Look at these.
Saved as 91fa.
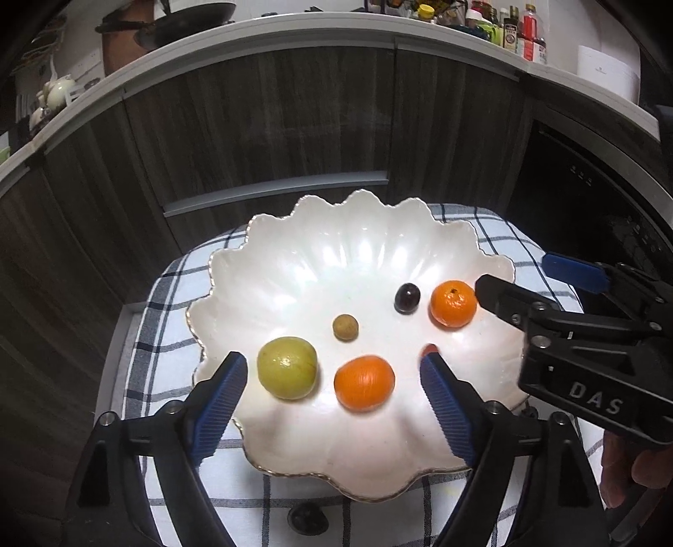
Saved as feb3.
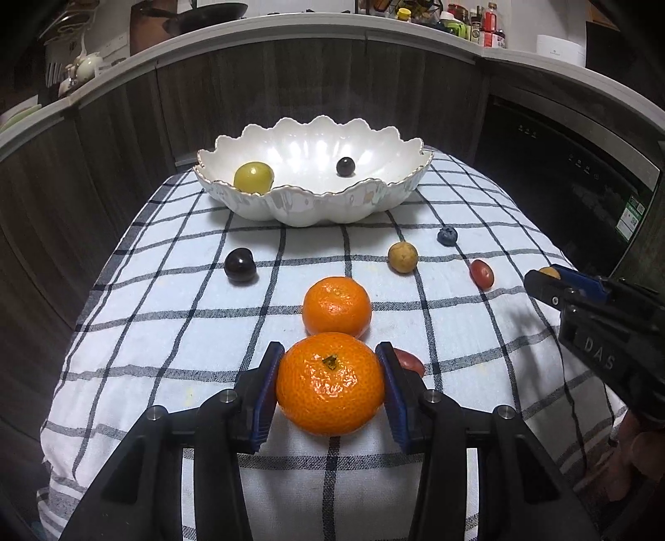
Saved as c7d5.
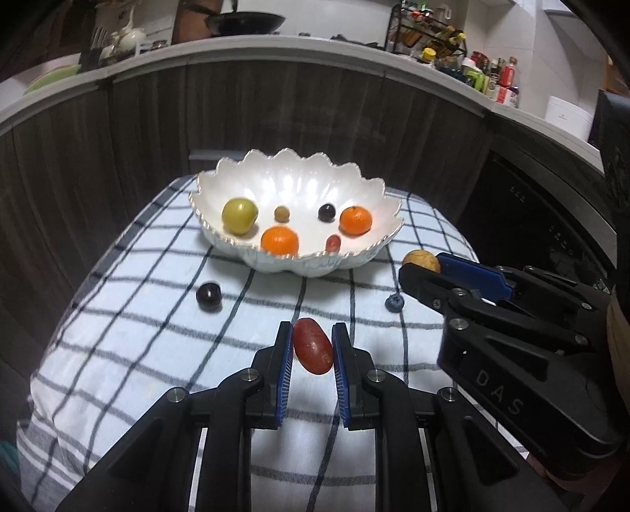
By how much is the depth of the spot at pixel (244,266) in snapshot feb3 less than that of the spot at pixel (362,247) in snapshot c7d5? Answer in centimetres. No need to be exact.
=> 13 cm
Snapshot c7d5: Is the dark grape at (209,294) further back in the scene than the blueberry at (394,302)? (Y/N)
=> N
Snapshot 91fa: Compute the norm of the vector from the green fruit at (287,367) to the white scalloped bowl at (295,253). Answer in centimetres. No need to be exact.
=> 14 cm
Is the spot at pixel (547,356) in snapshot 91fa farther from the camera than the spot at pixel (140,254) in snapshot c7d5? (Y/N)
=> N
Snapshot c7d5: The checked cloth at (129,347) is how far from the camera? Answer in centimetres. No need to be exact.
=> 17 cm
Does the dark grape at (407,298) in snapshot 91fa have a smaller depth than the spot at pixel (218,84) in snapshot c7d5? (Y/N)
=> Y
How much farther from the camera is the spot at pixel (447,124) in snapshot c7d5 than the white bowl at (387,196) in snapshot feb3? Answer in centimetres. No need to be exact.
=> 39 cm
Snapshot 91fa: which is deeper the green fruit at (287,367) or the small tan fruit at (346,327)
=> the small tan fruit
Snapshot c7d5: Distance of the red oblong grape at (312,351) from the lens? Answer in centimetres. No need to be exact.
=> 10 cm
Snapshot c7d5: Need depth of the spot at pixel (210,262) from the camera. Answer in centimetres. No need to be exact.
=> 28 cm
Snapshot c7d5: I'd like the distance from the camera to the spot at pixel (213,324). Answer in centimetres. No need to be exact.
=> 22 cm
